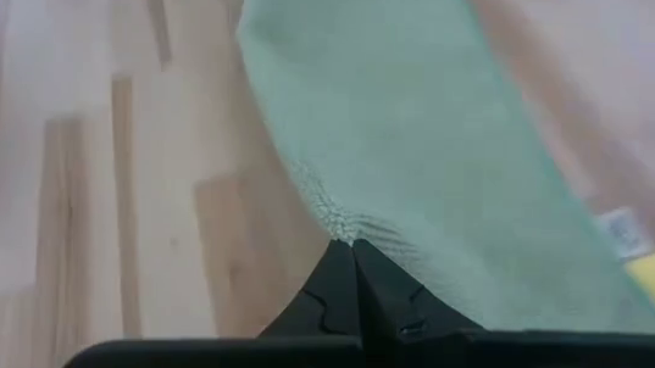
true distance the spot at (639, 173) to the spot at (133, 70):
32.8cm
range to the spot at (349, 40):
27.5cm
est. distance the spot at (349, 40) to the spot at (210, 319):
19.9cm
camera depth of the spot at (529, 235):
21.5cm
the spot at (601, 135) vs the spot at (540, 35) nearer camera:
the spot at (601, 135)
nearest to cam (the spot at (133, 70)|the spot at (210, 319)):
the spot at (210, 319)
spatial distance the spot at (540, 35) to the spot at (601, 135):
9.1cm
